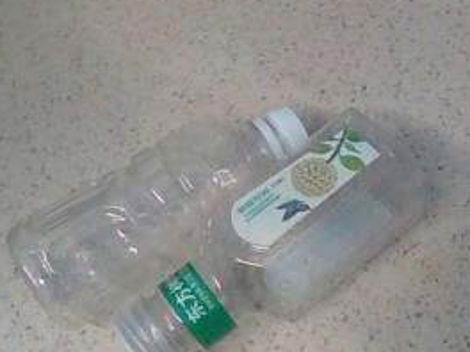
the white-capped bottle near (88, 251) measured width:
2 inches
